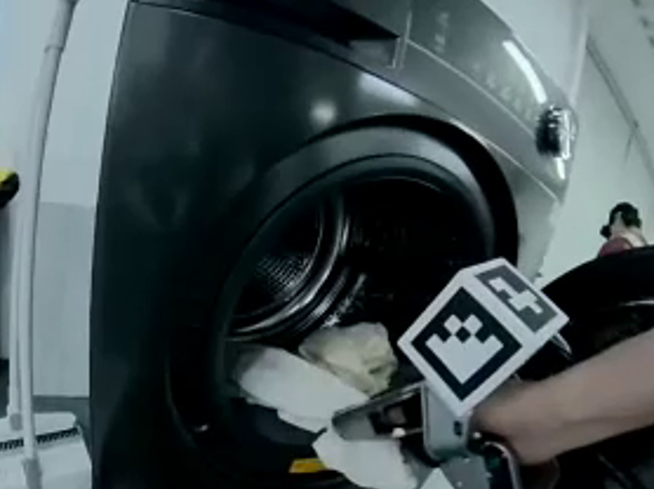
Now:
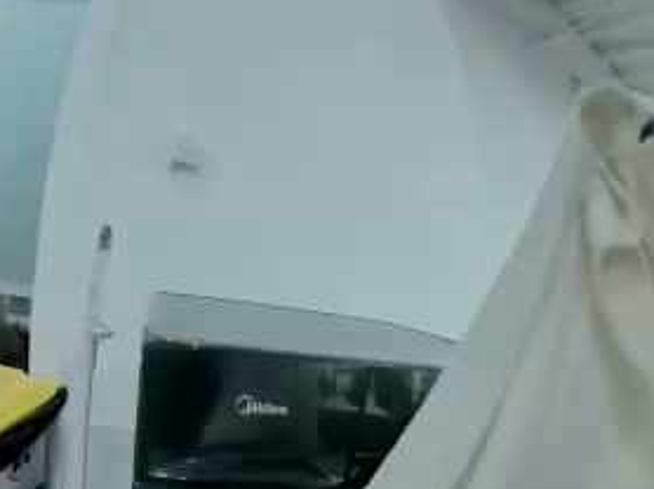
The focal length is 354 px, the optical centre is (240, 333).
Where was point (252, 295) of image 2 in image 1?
hidden
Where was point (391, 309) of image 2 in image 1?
hidden
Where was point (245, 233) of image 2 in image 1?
hidden
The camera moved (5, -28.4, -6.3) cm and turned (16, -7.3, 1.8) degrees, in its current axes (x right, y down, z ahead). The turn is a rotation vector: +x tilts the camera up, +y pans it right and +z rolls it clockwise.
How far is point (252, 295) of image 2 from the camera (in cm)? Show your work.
In image 1: hidden, so can't triangulate
Depth by eye ≈ 104.9 cm
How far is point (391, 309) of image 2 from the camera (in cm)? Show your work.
In image 1: hidden, so can't triangulate
Depth by eye ≈ 117.1 cm
